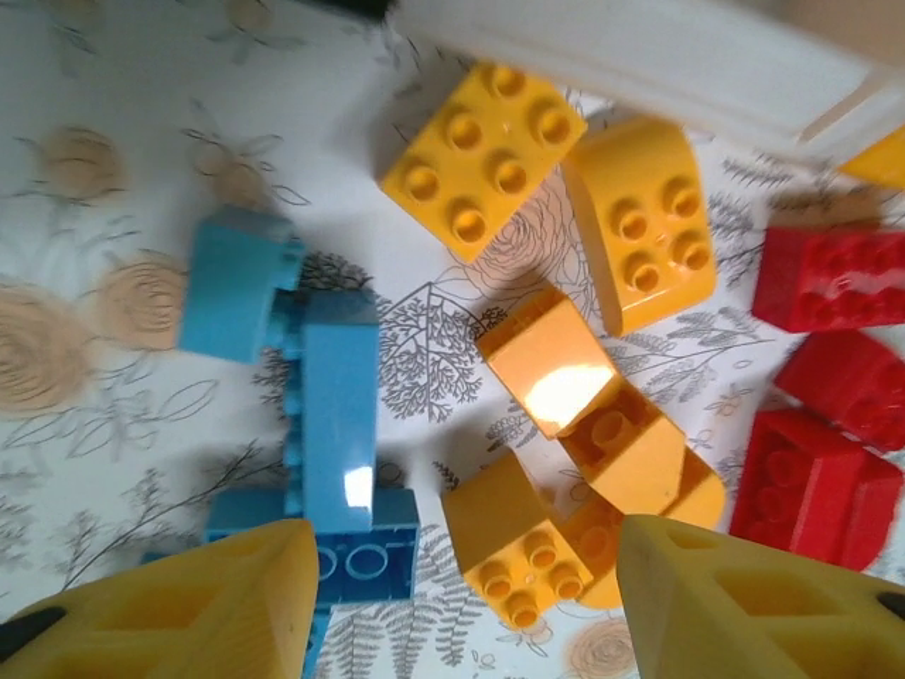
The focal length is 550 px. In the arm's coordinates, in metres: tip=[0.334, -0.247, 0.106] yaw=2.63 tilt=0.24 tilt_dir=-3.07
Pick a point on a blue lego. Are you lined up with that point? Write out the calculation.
Blue lego: pixel (246, 253)
Going straight down, the gripper lands at: (409, 363)
Error right in the image ≈ -0.040 m
Error up in the image ≈ 0.042 m
Image right, in the arm's axes = (cos(yaw), sin(yaw)) = (cos(2.63), sin(2.63)) = (-0.872, 0.490)
Image up, in the arm's axes = (-sin(yaw), cos(yaw)) = (-0.490, -0.872)
Move = error right × image right + error up × image up = -0.040 × (-0.872, 0.490) + 0.042 × (-0.490, -0.872) = (0.014, -0.056) m
Goal = tip + move = (0.334, -0.247) + (0.014, -0.056) = (0.348, -0.303) m
Distance to move = √(0.014² + (-0.056)²) = 0.058 m
Lined up (within 0.02 m)? 0.058 ≥ 0.02, so no
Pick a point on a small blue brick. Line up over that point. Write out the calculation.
Small blue brick: pixel (341, 331)
Going straight down, the gripper lands at: (409, 363)
Error right in the image ≈ -0.019 m
Error up in the image ≈ 0.022 m
Image right, in the arm's axes = (cos(yaw), sin(yaw)) = (cos(2.63), sin(2.63)) = (-0.872, 0.490)
Image up, in the arm's axes = (-sin(yaw), cos(yaw)) = (-0.490, -0.872)
Move = error right × image right + error up × image up = -0.019 × (-0.872, 0.490) + 0.022 × (-0.490, -0.872) = (0.006, -0.028) m
Goal = tip + move = (0.334, -0.247) + (0.006, -0.028) = (0.340, -0.275) m
Distance to move = √(0.006² + (-0.028)²) = 0.029 m
Already lined up (within 0.02 m)? 0.029 ≥ 0.02, so no
